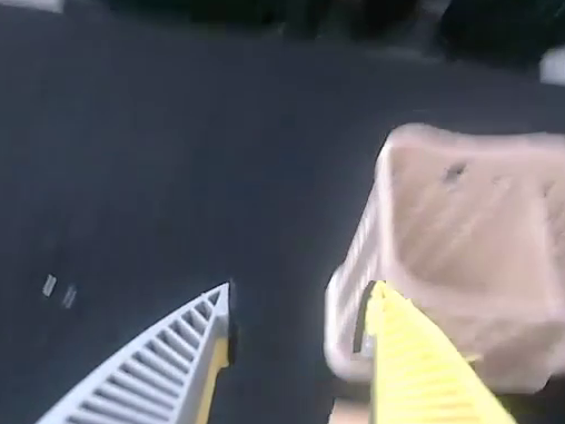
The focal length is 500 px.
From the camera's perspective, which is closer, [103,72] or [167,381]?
[167,381]

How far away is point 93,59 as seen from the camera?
42.6 centimetres

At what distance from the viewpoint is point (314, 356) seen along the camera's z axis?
1.021 feet

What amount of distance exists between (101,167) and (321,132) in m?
0.168

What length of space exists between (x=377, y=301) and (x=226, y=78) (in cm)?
33.4

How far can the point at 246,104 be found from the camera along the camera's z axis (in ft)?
1.333

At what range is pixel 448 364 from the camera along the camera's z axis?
0.312 ft

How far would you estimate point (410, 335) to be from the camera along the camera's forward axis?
0.105 metres

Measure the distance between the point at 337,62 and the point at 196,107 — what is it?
0.125 meters

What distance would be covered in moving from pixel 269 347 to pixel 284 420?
4.2 cm

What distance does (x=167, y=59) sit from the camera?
426 millimetres

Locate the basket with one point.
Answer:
(497, 253)

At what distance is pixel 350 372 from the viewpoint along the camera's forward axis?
30.5 cm

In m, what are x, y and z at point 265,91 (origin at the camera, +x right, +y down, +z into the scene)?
(-0.014, -0.098, 0.412)

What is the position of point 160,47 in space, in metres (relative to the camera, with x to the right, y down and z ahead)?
(-0.104, -0.140, 0.433)

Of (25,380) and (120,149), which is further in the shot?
(120,149)

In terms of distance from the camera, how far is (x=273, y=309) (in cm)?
32.5

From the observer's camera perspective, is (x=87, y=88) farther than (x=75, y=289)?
Yes
